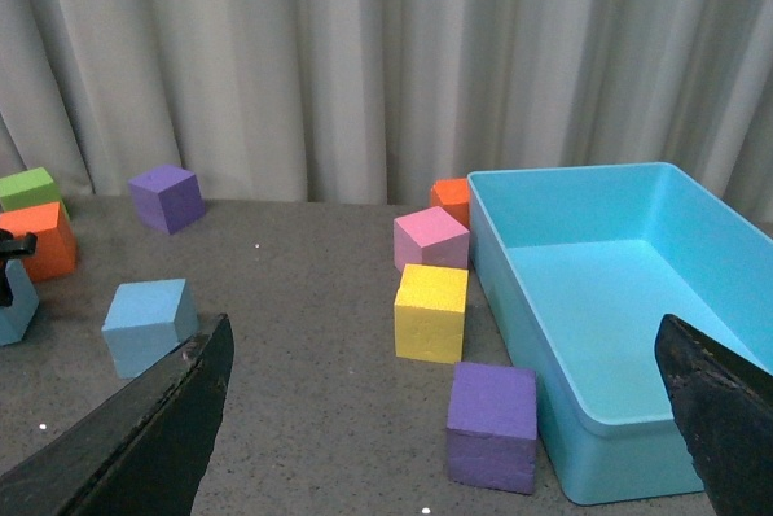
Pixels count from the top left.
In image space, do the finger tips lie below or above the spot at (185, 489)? above
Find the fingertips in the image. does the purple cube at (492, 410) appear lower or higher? lower
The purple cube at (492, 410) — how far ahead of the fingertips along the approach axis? 156 millimeters
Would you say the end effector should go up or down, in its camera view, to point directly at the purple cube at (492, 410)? down
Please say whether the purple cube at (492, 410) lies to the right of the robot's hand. yes
